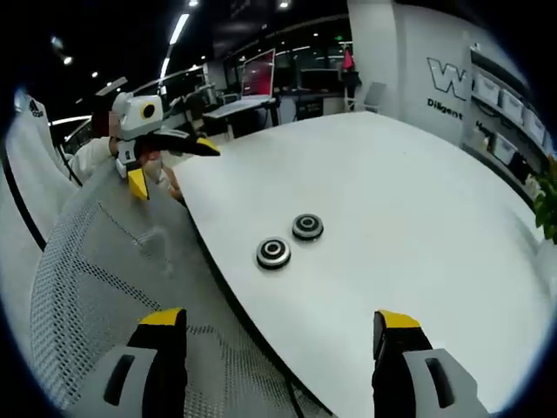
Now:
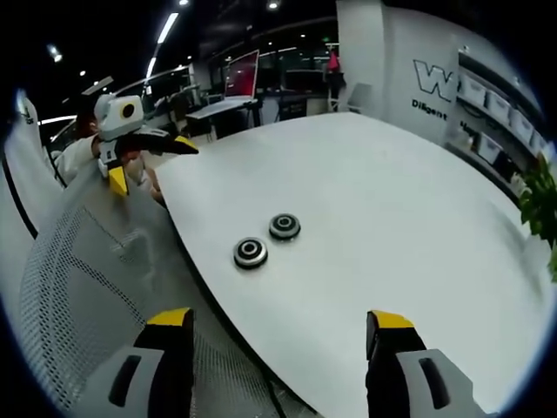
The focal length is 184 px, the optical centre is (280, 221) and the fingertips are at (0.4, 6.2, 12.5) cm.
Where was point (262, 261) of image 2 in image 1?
[285, 262]
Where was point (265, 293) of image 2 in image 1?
[288, 294]
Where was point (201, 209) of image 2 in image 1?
[222, 208]
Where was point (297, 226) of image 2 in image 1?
[320, 227]
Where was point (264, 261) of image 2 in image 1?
[287, 262]
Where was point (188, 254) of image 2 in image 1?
[209, 253]
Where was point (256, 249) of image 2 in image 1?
[279, 249]
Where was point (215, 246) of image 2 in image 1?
[237, 245]
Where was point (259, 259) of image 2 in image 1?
[282, 259]
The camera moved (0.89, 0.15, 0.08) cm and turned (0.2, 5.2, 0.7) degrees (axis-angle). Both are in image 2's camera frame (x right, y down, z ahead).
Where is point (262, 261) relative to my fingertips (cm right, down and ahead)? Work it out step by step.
In image 1: (285, 262)
Lens distortion: small
Without the rotation = (285, 262) rotated by (-0.2, -5.2, -0.7) degrees = (269, 263)
Disparity in x = 269 - 262 = 7 px, too small to triangulate
Depth by eye ~ 22.3 cm
Right of the camera ~ -2.2 cm
Down from the camera ~ 5.0 cm
From the fingertips = (right, down, depth) - fingertips = (-2.2, 5.0, 22.3) - (0.4, 6.2, 12.5) = (-2.6, -1.2, 9.8) cm
Between the fingers? no
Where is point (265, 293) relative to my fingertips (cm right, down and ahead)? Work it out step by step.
In image 1: (288, 294)
Lens distortion: small
Without the rotation = (288, 294) rotated by (-0.2, -5.2, -0.7) degrees = (272, 295)
Disparity in x = 272 - 265 = 7 px, too small to triangulate
Depth by eye ~ 20.2 cm
Right of the camera ~ -1.7 cm
Down from the camera ~ 8.3 cm
From the fingertips = (right, down, depth) - fingertips = (-1.7, 8.3, 20.2) - (0.4, 6.2, 12.5) = (-2.1, 2.1, 7.7) cm
Between the fingers? no
